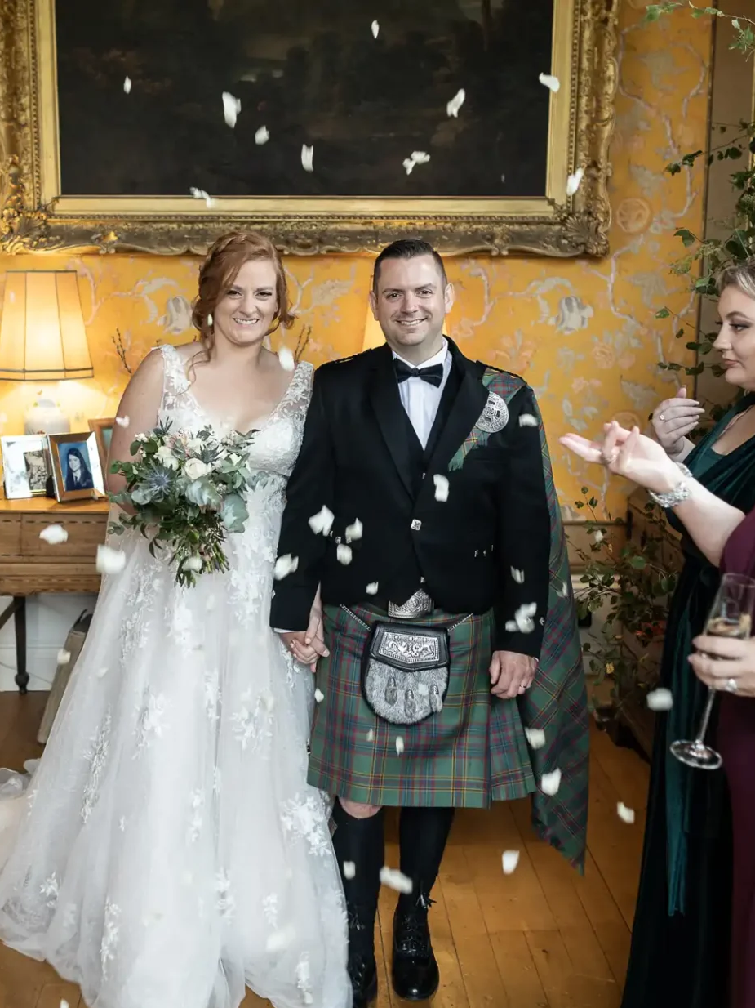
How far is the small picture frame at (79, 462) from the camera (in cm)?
397.1
